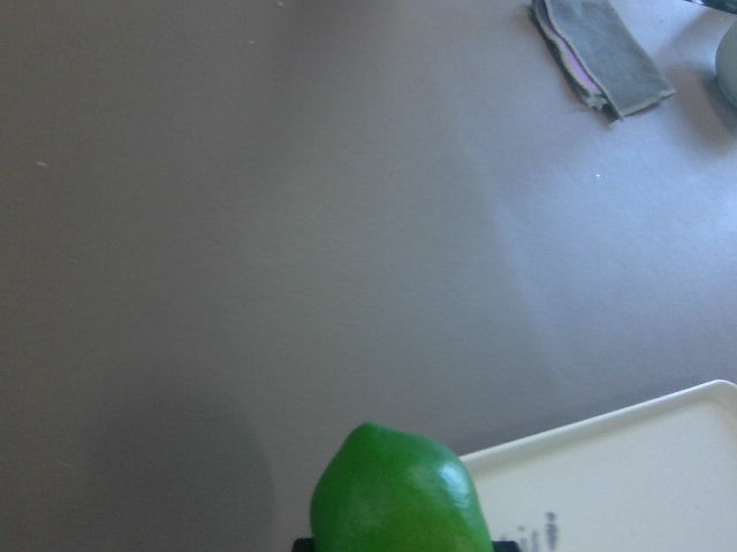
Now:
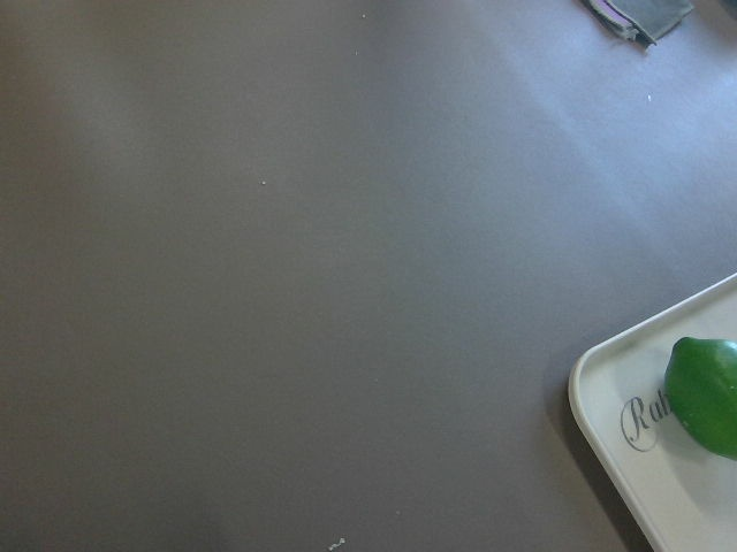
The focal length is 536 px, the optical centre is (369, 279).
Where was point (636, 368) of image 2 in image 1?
hidden
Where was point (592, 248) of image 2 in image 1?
[468, 338]
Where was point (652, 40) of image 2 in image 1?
[619, 116]
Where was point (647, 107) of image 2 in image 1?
[592, 186]
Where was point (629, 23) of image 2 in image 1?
[598, 91]
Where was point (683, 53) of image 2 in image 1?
[652, 137]
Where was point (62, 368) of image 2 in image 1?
out of view
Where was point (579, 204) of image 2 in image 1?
[471, 280]
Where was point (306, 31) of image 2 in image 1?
[197, 1]
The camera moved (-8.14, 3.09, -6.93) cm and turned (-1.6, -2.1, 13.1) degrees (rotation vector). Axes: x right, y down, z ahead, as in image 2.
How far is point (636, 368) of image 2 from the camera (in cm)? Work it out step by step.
Same point in image 1: hidden, so can't triangulate
Estimated depth ≈ 32.5 cm
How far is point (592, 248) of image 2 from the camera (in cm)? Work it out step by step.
Same point in image 1: (468, 338)
Lens distortion: small
With the camera's turn undone = (468, 338) rotated by (1.6, 2.1, -13.1) degrees = (497, 297)
Disparity in x = 497 - 592 = -95 px
Pixels from centre = 497 - 369 = 128 px
Depth = (focal length × move right - pixels from centre × move ahead) / disparity = (536 × (-8.14) - 128 × (-6.93)) / (-95) = (-4363.04 - (-887.04)) / (-95) = -3476 / (-95) = 36.6 cm
